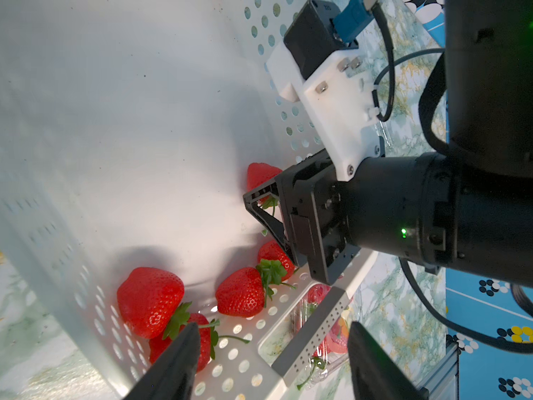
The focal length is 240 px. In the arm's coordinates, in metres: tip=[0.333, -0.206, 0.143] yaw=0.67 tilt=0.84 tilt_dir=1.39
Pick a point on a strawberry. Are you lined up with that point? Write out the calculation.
Strawberry: at (150, 293)
Going straight down, the gripper lands at: (177, 278)
Error right in the picture ≈ -0.019 m
Error up in the picture ≈ -0.006 m
Picture right, in the arm's axes = (cos(yaw), sin(yaw)) = (cos(0.67), sin(0.67)) = (0.784, 0.621)
Picture up, in the arm's axes = (-sin(yaw), cos(yaw)) = (-0.621, 0.784)
Move = error right × picture right + error up × picture up = -0.019 × (0.784, 0.621) + (-0.006) × (-0.621, 0.784) = (-0.011, -0.017) m
Goal = tip + move = (0.333, -0.206) + (-0.011, -0.017) = (0.322, -0.223) m
Length of the move = √((-0.011)² + (-0.017)²) = 0.02025 m
Lined up (within 0.02 m)? 0.02025 ≥ 0.02, so no
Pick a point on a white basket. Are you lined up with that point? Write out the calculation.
White basket: at (100, 114)
Going straight down, the gripper lands at: (177, 278)
Error right in the picture ≈ -0.048 m
Error up in the picture ≈ 0.111 m
Picture right, in the arm's axes = (cos(yaw), sin(yaw)) = (cos(0.67), sin(0.67)) = (0.784, 0.621)
Picture up, in the arm's axes = (-sin(yaw), cos(yaw)) = (-0.621, 0.784)
Move = error right × picture right + error up × picture up = -0.048 × (0.784, 0.621) + 0.111 × (-0.621, 0.784) = (-0.107, 0.057) m
Goal = tip + move = (0.333, -0.206) + (-0.107, 0.057) = (0.226, -0.149) m
Length of the move = √((-0.107)² + 0.057²) = 0.121 m
Lined up (within 0.02 m)? 0.121 ≥ 0.02, so no
